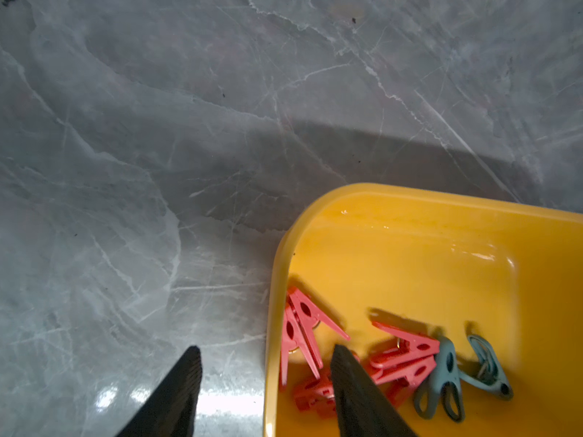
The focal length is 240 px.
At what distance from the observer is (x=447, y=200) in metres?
0.143

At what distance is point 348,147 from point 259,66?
3.60 inches

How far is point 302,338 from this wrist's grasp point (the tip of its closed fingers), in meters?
0.082

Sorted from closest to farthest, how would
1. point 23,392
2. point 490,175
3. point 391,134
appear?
1. point 23,392
2. point 391,134
3. point 490,175

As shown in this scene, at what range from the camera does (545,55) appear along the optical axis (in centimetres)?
27.0

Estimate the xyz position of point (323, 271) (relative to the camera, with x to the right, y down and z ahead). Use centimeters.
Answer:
(2.3, 3.8, 18.8)

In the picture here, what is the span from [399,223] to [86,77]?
0.248 meters

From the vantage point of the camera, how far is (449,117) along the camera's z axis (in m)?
0.233

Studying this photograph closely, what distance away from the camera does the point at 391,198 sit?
0.140m

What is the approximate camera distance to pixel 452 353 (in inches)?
7.82

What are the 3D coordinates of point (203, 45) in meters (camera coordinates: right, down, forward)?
(-0.066, -0.120, 0.177)

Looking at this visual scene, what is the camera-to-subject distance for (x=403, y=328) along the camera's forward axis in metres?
0.203

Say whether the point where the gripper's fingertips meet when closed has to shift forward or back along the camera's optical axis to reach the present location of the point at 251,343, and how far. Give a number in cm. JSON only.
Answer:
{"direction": "forward", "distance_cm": 8.0}

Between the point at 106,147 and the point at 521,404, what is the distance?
1.193 feet

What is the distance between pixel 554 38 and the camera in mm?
275

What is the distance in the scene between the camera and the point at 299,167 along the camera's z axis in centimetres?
19.2

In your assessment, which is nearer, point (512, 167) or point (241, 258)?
point (241, 258)

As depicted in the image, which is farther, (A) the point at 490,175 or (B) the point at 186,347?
(A) the point at 490,175

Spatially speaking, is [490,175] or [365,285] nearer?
[365,285]

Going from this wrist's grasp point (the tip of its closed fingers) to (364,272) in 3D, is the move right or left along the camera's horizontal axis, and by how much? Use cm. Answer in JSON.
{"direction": "right", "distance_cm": 6.4}

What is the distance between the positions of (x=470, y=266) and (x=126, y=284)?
0.898 ft

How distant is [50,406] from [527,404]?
0.344 m

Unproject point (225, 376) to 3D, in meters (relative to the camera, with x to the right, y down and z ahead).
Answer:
(-0.047, 0.105, 0.169)

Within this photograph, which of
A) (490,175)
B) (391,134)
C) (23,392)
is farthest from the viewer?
(490,175)

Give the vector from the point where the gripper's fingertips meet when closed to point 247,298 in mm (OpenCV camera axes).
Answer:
(-24, 4, 81)

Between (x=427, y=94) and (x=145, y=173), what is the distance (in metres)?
0.243

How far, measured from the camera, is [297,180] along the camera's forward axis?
0.191 m
